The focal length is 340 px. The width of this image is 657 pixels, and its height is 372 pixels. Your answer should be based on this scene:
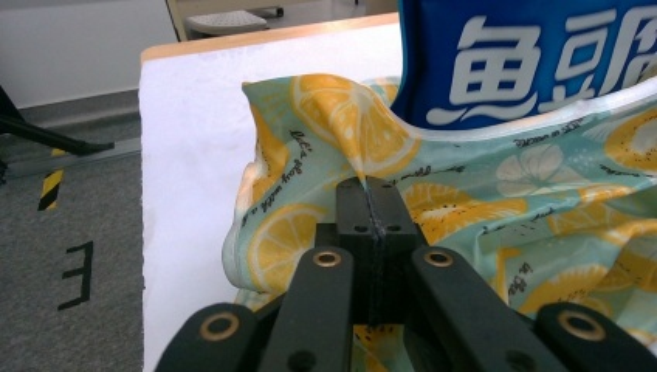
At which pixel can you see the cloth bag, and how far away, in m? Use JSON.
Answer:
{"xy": [496, 194], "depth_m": 0.142}

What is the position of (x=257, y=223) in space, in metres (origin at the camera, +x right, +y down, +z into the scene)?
(-0.024, 0.013, 0.114)

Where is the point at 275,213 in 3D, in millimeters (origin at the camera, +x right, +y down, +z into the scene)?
(-18, 9, 114)

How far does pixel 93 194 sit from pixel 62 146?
0.775 ft

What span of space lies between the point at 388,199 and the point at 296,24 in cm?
222.9

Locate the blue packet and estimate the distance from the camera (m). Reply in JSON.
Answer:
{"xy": [527, 55], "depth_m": 0.124}

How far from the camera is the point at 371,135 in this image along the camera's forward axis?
0.108m

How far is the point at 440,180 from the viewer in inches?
5.08

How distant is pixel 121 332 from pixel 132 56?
1.046m

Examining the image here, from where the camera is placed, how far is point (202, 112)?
354 millimetres

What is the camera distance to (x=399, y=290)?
0.082m

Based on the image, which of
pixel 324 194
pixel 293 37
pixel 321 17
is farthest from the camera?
pixel 321 17

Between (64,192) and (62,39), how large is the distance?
0.563 meters

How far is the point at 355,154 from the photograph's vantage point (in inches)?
3.85

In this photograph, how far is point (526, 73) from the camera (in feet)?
0.420

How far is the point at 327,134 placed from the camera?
0.104 m

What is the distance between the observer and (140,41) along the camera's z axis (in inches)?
50.79

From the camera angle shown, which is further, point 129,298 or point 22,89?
point 22,89

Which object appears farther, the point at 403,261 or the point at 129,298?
the point at 129,298
